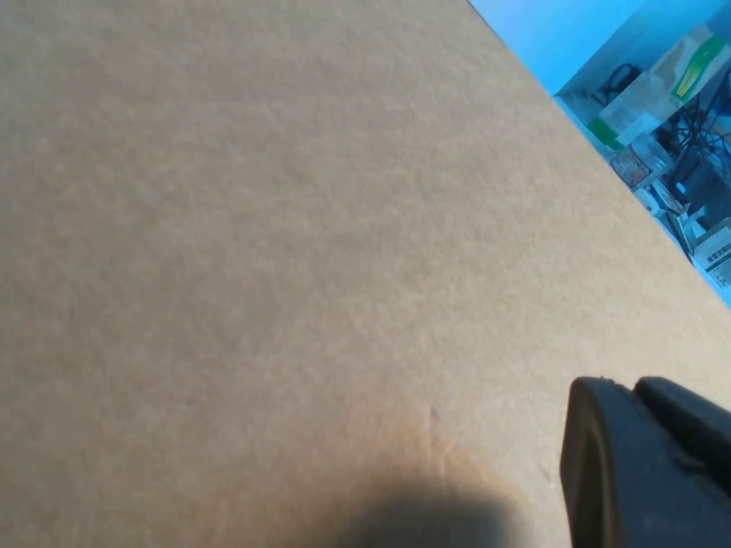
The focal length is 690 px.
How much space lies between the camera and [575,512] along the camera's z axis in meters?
0.110

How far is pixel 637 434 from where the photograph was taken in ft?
0.314

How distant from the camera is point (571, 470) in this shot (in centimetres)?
11.3

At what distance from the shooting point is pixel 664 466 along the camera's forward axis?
88 millimetres

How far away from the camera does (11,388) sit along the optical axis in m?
0.128

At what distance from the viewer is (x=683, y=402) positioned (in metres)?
0.105

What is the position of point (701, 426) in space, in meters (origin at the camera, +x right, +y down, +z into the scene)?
(0.046, 0.020, 0.097)

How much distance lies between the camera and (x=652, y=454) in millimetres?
91

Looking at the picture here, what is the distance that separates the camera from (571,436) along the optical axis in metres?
0.114

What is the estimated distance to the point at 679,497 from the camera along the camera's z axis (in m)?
0.082
